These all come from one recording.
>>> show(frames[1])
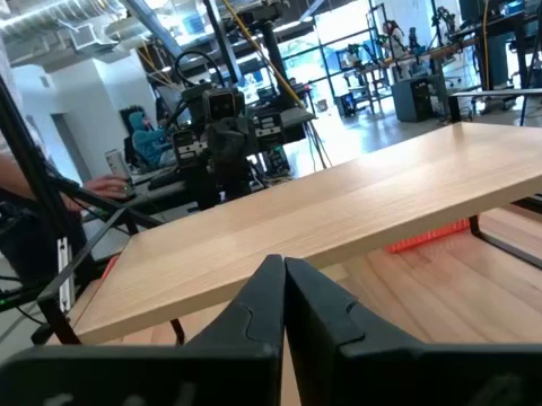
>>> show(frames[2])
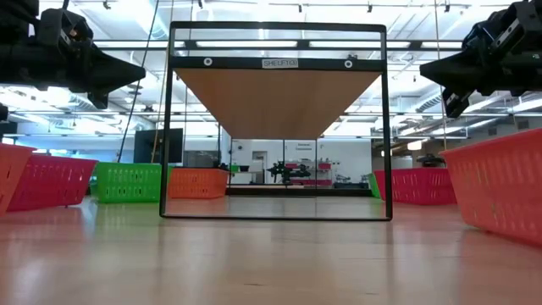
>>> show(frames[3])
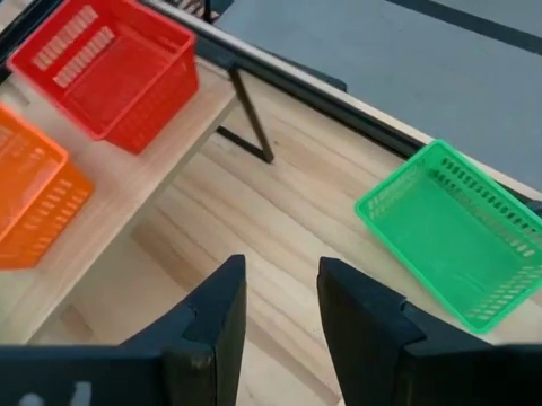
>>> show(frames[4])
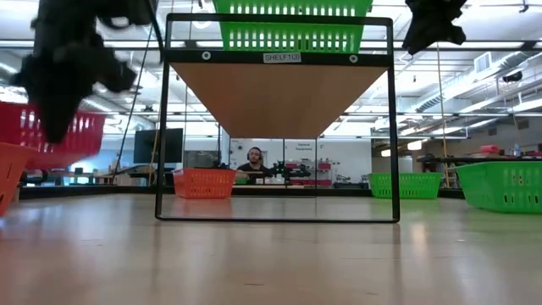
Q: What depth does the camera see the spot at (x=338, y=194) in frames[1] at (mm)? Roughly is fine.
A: Looking through the camera, the spot at (x=338, y=194) in frames[1] is about 344mm away.
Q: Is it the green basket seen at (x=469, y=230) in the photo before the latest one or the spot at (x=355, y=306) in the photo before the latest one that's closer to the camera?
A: Of the two, the green basket seen at (x=469, y=230) in the photo before the latest one and the spot at (x=355, y=306) in the photo before the latest one, the one nearest the camera is the spot at (x=355, y=306) in the photo before the latest one.
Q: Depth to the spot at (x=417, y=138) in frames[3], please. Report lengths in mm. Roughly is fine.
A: The spot at (x=417, y=138) in frames[3] lies at roughly 427mm from the camera.
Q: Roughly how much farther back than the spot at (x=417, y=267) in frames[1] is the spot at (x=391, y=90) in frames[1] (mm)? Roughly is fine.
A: From the viewpoint, the spot at (x=391, y=90) in frames[1] is farther than the spot at (x=417, y=267) in frames[1] by approximately 3401mm.
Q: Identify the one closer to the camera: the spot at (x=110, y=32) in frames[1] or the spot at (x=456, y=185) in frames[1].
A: Between the spot at (x=456, y=185) in frames[1] and the spot at (x=110, y=32) in frames[1], the nearer to the camera turns out to be the spot at (x=456, y=185) in frames[1].
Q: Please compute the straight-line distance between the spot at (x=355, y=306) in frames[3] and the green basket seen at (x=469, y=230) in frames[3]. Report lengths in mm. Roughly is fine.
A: The distance from the spot at (x=355, y=306) in frames[3] to the green basket seen at (x=469, y=230) in frames[3] is 371mm.
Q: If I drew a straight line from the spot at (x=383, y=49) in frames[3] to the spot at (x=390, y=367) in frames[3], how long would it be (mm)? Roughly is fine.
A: The 3D distance between the spot at (x=383, y=49) in frames[3] and the spot at (x=390, y=367) in frames[3] comes to 1690mm.
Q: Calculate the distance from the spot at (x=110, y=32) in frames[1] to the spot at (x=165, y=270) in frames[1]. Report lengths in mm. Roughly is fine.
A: Going straight from the spot at (x=110, y=32) in frames[1] to the spot at (x=165, y=270) in frames[1] covers 4082mm.
